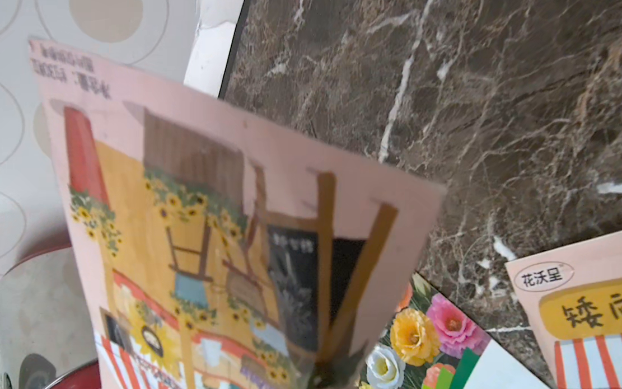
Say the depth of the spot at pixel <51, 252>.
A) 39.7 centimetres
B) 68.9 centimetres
A)
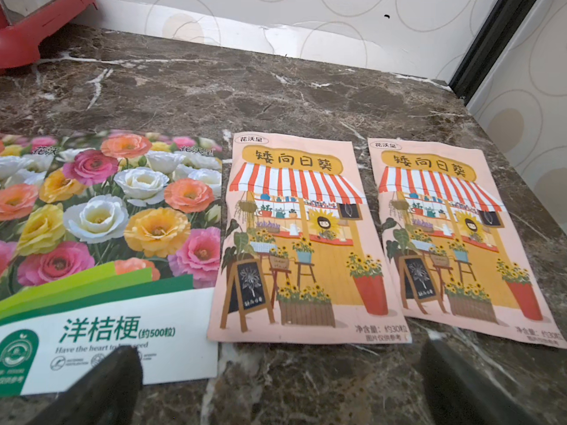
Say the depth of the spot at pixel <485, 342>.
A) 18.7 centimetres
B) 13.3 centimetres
A)
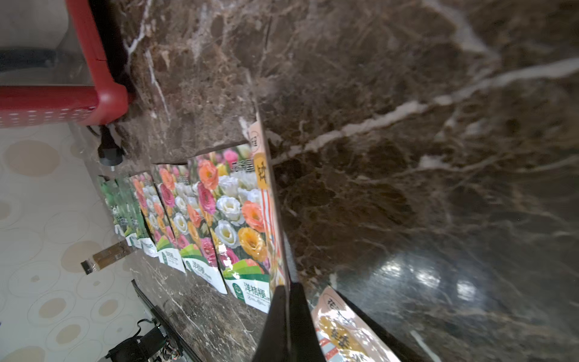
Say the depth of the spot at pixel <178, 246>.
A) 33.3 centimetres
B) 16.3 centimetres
A)
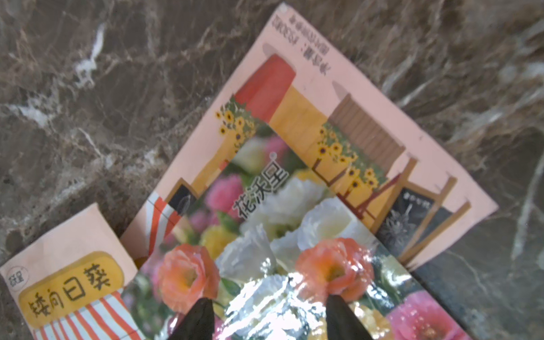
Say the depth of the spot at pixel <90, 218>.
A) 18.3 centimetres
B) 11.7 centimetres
B)
